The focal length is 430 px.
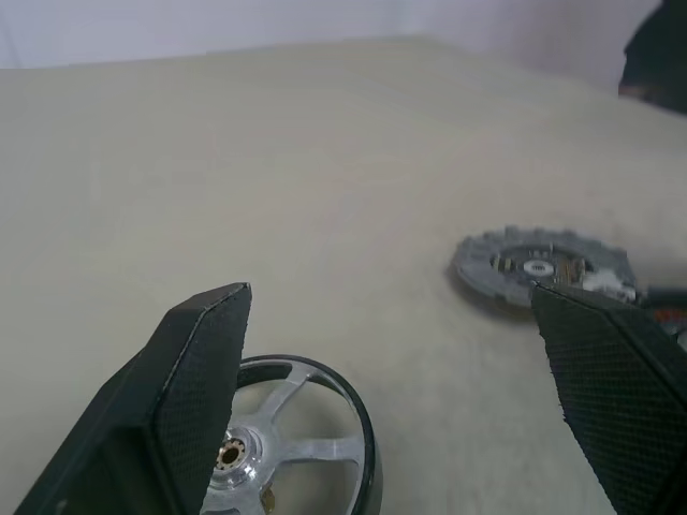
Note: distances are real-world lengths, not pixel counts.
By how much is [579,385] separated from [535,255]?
166 mm

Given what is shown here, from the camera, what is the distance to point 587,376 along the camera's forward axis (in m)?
0.078

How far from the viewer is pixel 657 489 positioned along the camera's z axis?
0.062 m

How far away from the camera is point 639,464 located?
65 millimetres

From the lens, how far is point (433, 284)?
9.43 inches

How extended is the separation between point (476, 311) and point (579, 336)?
0.145 meters

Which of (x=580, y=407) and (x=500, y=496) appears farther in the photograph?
(x=500, y=496)

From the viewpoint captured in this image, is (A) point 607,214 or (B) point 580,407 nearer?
(B) point 580,407

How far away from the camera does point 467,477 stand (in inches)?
6.06

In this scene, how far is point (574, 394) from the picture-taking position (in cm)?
8.3

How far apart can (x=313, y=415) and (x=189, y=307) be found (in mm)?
99

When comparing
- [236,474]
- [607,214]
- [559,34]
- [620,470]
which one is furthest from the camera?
[559,34]

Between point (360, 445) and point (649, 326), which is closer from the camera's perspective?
point (649, 326)

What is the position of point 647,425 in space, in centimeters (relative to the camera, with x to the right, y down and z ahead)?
(4.5, 2.5, 6.3)

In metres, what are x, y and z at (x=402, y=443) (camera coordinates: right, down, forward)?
(0.022, 0.070, 0.162)

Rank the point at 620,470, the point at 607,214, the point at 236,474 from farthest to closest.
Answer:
the point at 607,214, the point at 236,474, the point at 620,470

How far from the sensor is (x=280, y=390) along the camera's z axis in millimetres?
160

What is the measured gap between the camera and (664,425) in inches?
2.37

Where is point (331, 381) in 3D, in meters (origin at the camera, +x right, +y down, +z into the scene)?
(-0.005, 0.047, 0.163)

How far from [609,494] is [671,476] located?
0.050 ft

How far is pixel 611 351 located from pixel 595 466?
0.023m

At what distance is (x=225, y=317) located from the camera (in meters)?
0.086

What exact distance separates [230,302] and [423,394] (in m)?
0.119
